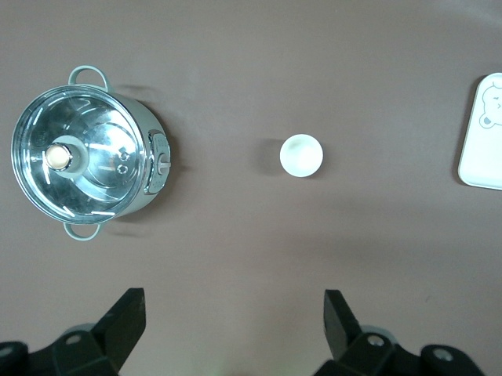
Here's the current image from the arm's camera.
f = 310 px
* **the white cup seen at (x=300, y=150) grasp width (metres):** 0.077
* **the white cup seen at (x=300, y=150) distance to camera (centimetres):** 57.6
